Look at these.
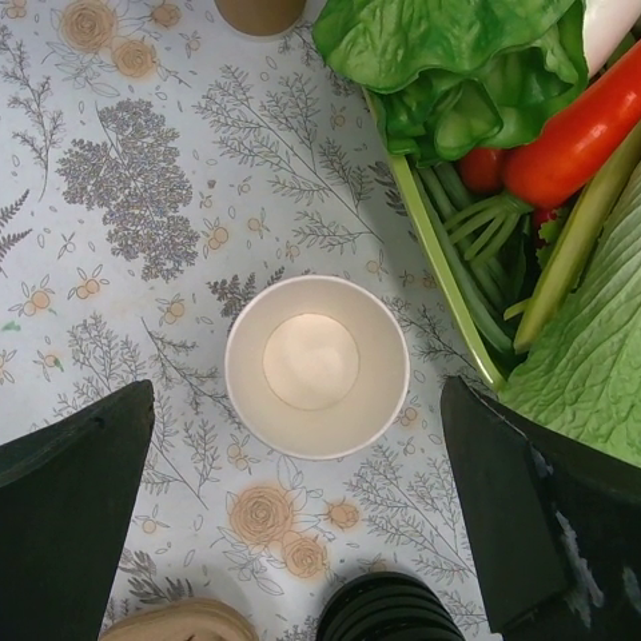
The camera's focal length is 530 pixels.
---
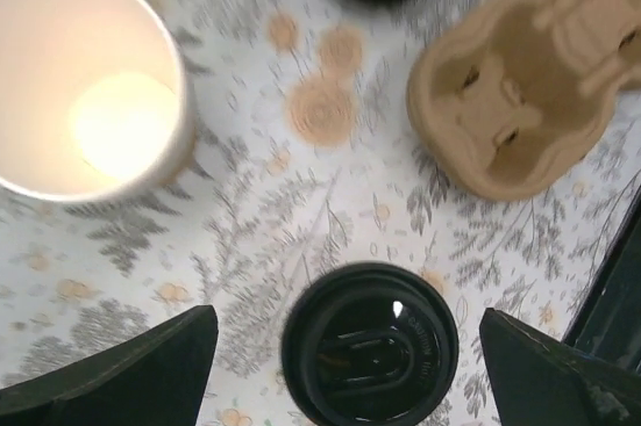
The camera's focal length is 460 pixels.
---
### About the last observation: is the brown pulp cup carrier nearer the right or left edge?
right

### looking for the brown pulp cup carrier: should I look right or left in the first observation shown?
left

